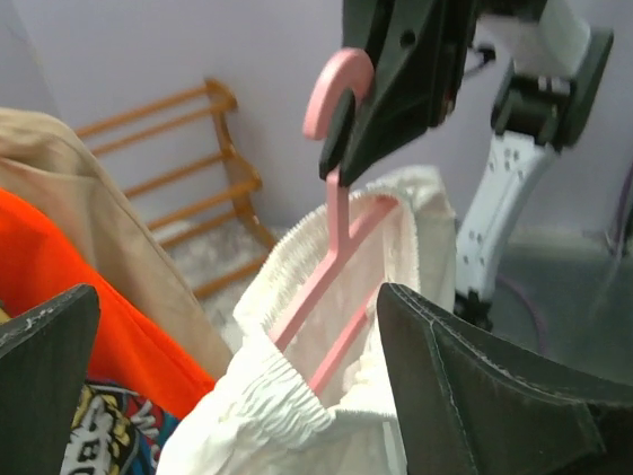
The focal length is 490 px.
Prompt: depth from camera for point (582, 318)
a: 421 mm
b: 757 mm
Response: b: 757 mm

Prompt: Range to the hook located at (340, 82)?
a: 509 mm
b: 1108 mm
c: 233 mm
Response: c: 233 mm

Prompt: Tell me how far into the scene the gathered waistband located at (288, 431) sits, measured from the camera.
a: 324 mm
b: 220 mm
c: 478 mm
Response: b: 220 mm

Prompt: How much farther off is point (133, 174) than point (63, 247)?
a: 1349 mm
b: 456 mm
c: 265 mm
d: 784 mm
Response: b: 456 mm

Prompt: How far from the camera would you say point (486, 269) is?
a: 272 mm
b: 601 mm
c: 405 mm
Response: b: 601 mm

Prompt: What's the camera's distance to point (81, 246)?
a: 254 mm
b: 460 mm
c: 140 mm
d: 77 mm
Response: b: 460 mm

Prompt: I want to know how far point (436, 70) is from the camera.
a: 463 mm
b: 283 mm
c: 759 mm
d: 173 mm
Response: b: 283 mm

